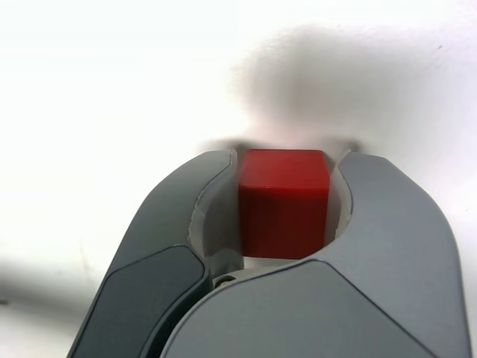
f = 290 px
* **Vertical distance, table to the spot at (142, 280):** 4 inches
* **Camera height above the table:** 6 inches
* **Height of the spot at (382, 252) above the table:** 4 inches
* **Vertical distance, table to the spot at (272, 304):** 4 inches
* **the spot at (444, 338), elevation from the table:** 5 inches
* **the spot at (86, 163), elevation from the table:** 0 inches
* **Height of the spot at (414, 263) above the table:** 4 inches
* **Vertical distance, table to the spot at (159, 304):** 4 inches
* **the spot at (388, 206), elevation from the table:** 3 inches
